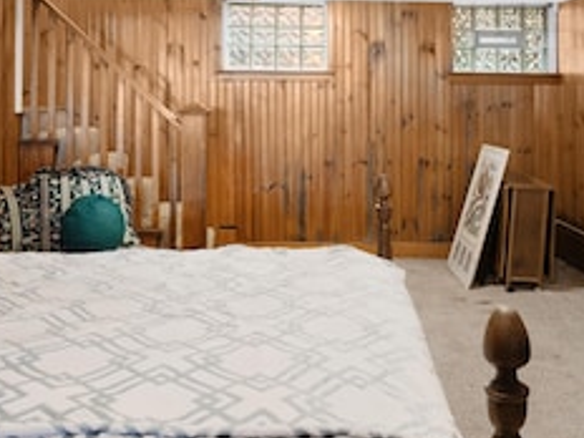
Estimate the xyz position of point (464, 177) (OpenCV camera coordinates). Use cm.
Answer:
(148, -38, 536)

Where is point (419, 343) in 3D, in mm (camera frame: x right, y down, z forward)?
(331, 300, 1685)

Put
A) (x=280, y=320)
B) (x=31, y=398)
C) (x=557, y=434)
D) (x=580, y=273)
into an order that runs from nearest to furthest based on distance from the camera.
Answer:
(x=31, y=398), (x=280, y=320), (x=557, y=434), (x=580, y=273)

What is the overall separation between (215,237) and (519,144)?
269 centimetres

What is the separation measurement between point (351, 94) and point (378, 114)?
0.29 meters

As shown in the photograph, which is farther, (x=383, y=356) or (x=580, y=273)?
(x=580, y=273)

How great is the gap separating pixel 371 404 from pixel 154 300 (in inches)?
35.3

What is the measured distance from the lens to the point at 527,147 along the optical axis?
17.5 feet

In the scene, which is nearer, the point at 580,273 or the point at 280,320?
the point at 280,320

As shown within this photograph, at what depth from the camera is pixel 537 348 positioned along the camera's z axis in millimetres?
3560

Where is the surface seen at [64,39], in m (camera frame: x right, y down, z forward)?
(-1.56, -1.27, 4.34)

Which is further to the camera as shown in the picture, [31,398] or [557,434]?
[557,434]

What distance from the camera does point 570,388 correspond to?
10.1ft

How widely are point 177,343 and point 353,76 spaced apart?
13.1ft

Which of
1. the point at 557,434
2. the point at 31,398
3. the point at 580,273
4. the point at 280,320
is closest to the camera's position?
the point at 31,398

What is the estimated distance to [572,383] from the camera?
3.13 meters

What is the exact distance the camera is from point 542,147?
5.32 meters

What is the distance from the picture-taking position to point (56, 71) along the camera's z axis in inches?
170

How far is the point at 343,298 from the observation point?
6.50ft

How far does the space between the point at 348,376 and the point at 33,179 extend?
3019 mm

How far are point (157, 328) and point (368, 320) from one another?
0.56 metres

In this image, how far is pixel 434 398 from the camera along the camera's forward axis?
4.57 ft
